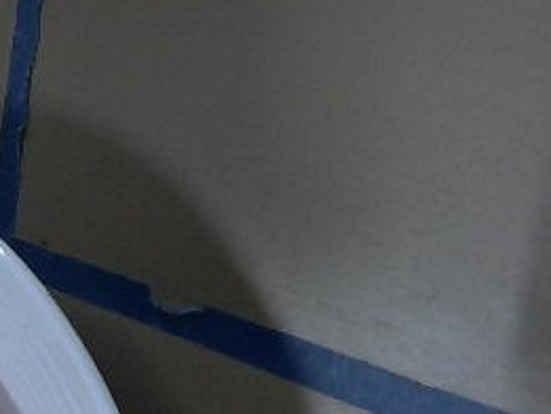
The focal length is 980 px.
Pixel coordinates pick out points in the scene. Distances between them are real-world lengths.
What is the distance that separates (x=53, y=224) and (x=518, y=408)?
12.5 cm

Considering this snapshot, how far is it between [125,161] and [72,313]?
0.143ft

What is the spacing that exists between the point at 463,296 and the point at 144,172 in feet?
0.27

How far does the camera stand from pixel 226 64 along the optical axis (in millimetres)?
222

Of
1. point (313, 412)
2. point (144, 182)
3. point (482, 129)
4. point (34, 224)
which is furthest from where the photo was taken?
point (34, 224)

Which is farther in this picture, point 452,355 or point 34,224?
point 34,224

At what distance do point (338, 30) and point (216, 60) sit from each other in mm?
32

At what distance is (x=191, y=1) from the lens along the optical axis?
0.23 m

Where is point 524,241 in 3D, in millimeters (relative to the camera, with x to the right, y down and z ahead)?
(47, 6, 189)

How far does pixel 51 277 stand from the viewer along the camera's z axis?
255 mm

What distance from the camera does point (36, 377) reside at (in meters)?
0.22

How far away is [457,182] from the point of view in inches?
7.70

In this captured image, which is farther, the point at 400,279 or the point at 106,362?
the point at 106,362

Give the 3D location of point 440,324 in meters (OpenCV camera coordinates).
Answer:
(0.033, 0.023, 0.200)

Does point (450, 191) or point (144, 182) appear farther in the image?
point (144, 182)

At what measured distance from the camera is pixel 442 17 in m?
0.19

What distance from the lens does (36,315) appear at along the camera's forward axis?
212 millimetres

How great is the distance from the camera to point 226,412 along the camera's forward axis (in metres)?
0.23

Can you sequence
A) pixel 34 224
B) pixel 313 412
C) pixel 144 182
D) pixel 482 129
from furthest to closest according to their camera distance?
pixel 34 224, pixel 144 182, pixel 313 412, pixel 482 129

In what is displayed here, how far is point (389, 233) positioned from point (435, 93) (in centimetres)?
3.0

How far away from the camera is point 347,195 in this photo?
0.21 m

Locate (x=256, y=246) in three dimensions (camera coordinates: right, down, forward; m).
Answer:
(-0.004, 0.009, 0.221)
